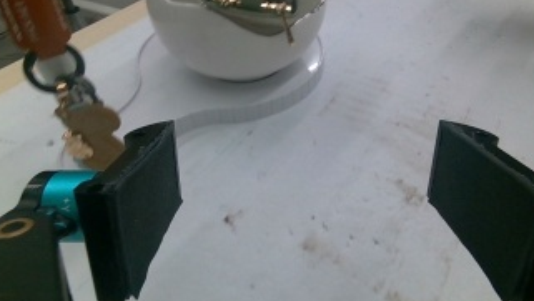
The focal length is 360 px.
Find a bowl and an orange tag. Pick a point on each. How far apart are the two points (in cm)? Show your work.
Bowl: pixel (238, 40), depth ≈ 23.5 cm
Orange tag: pixel (32, 10), depth ≈ 15.0 cm
Difference across the image ≈ 7.9 cm
Depth difference = 23.5 − 15.0 = 8.5 cm
Straight-line distance = √(difference across the image² + depth difference²) = √(7.9² + 8.5²) = 11.6 cm
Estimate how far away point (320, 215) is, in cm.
22.3
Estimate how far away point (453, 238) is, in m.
0.210
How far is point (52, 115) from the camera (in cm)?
29.1
